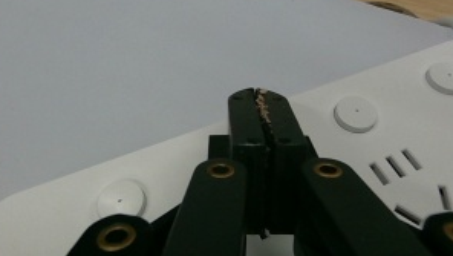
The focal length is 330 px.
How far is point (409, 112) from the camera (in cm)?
11.7
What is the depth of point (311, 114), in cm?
11.8
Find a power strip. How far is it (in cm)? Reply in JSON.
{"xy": [433, 121], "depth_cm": 11.5}
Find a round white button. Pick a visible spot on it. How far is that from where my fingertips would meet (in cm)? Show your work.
Where the fingertips would meet: pixel (253, 131), depth ≈ 11.2 cm
Round white button: pixel (355, 112), depth ≈ 11.6 cm
Forward = object depth - fingertip depth = 11.6 - 11.2 = 0.4 cm
Right of the fingertips ≈ 3.6 cm
Down from the fingertips ≈ -0.6 cm
Distance = √(forward² + right² + down²) = √(0.4² + 3.6² + (-0.6)²) = 3.7 cm
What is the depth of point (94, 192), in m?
0.10
